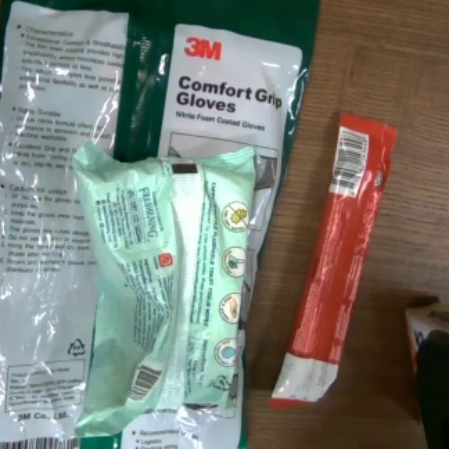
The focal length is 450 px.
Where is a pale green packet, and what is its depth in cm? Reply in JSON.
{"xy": [164, 204], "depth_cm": 18.0}
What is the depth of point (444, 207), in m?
0.239
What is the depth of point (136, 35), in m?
0.195
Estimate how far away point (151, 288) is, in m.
0.180
